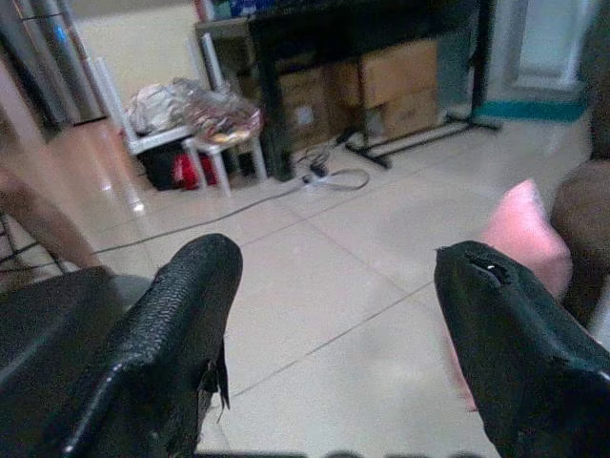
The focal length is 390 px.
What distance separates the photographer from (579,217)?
62.4 cm

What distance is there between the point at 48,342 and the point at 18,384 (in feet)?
0.256

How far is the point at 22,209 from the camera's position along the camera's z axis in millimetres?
956

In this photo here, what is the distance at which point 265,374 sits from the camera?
0.897 m

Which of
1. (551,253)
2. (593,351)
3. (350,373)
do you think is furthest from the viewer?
(350,373)

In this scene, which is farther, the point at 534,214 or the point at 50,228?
the point at 50,228

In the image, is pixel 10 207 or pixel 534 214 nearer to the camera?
pixel 534 214

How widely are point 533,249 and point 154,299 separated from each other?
64.1 centimetres

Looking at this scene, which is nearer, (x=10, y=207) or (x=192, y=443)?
(x=192, y=443)

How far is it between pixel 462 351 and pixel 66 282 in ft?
2.936

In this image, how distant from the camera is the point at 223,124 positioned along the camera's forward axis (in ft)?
5.073

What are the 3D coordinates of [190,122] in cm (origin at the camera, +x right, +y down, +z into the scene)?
(-49.5, -43.6, 159.0)

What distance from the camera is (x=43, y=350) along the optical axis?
0.647m

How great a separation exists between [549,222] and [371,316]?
47.1 cm

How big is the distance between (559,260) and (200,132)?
1.358 meters

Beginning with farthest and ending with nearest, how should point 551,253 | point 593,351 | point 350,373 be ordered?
point 350,373
point 551,253
point 593,351

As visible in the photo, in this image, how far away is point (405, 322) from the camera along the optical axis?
0.962 meters

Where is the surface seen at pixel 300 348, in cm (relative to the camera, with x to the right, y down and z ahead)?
(-2.4, 29.0, 94.1)

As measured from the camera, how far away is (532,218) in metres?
0.667

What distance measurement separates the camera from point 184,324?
0.065m

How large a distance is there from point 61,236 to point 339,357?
795 millimetres

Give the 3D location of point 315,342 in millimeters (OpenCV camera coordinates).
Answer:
(10, 277, 951)

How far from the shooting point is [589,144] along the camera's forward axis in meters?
0.763
